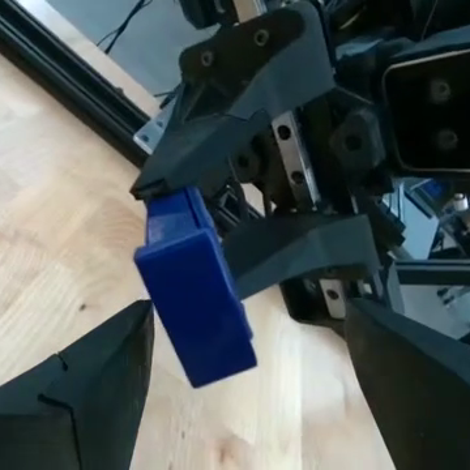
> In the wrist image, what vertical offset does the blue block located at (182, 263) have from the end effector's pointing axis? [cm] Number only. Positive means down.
-2
